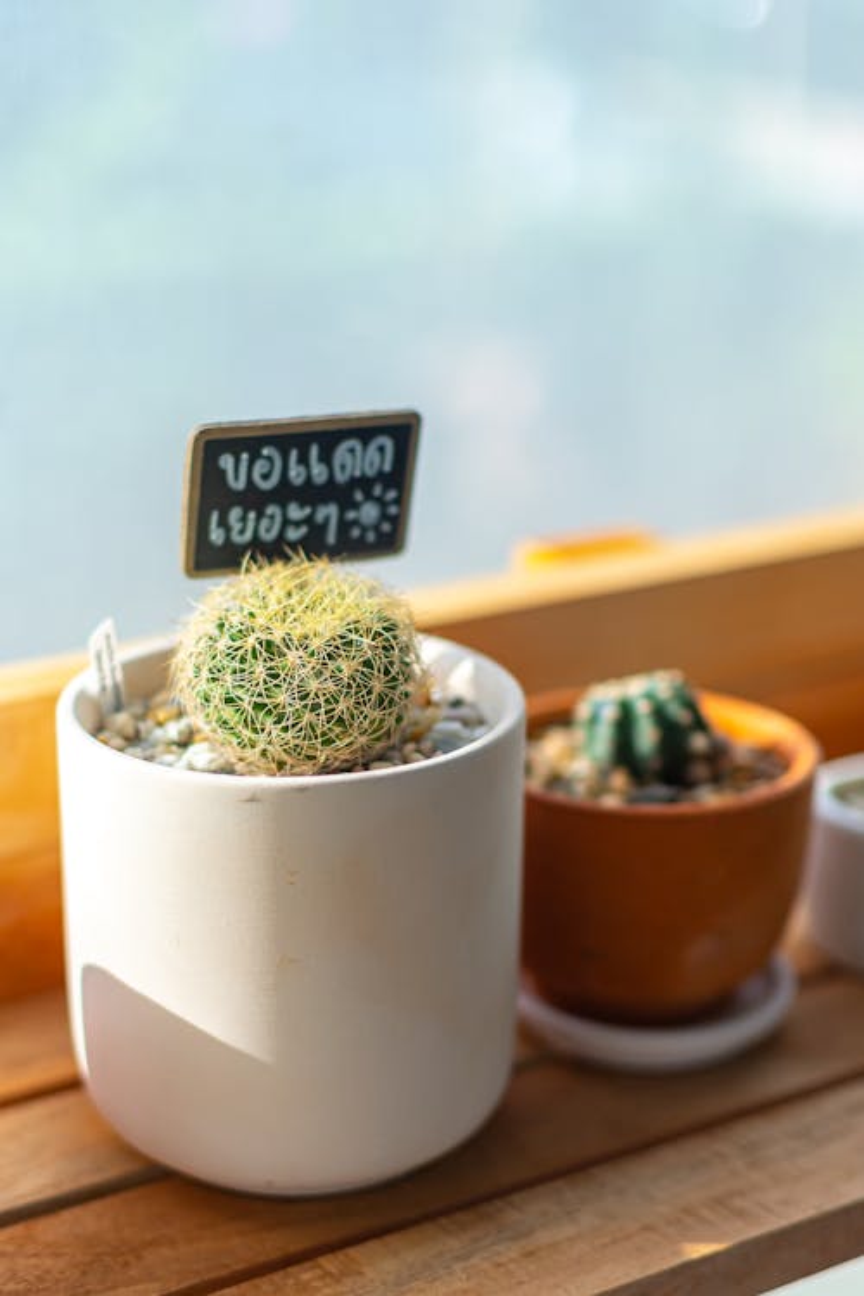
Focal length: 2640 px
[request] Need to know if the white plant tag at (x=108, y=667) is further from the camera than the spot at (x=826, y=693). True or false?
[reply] false
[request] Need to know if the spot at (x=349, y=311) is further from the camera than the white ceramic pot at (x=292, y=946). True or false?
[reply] true
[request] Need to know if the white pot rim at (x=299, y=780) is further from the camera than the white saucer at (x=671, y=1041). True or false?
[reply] false
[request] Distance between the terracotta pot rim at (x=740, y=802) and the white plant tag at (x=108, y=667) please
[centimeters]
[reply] Somewhere around 14.6 cm.
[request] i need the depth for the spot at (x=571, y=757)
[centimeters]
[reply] It's about 64.4 cm away.
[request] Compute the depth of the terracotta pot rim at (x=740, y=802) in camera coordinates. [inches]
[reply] The depth is 23.7 in.
